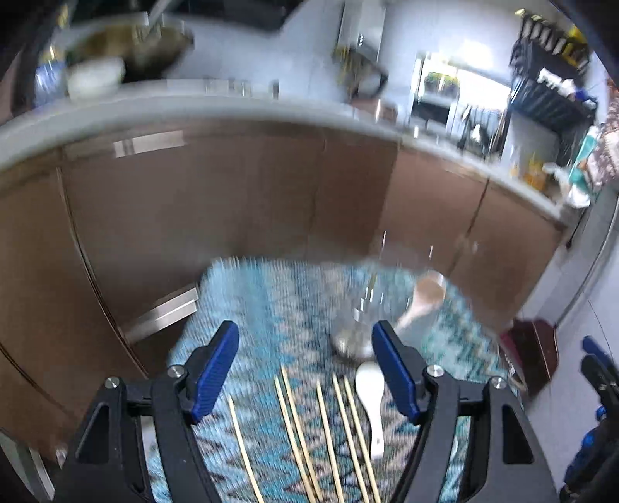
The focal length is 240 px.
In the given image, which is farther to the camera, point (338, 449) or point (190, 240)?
point (190, 240)

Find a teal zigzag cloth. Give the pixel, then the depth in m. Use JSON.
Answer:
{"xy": [263, 309], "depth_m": 0.388}

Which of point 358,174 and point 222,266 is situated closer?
point 222,266

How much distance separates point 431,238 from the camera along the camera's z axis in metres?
1.017

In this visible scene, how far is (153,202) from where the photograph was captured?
29.7 centimetres

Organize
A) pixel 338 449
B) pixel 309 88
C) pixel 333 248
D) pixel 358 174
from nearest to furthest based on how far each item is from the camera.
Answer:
1. pixel 338 449
2. pixel 358 174
3. pixel 333 248
4. pixel 309 88

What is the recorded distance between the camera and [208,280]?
425 mm

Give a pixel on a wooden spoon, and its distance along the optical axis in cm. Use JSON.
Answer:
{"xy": [422, 297], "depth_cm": 29.9}

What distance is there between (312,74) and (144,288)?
4.357 ft

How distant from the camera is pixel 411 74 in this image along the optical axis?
113.6 cm

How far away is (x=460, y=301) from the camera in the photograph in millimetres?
479

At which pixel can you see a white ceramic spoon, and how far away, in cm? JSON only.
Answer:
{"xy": [370, 402], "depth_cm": 26.8}

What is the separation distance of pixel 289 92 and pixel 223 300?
1.122 metres

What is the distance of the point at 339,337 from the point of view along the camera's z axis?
12.88 inches

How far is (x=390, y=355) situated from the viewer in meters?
0.087

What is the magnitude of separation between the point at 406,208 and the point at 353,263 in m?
0.382

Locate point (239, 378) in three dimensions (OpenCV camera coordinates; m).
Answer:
(-0.089, 0.158, 0.278)

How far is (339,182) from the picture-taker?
27.46 inches

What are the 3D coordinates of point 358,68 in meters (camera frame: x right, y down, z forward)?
(0.344, -1.267, 1.158)

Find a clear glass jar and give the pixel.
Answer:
[363,309]

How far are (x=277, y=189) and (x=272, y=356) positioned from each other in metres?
0.352
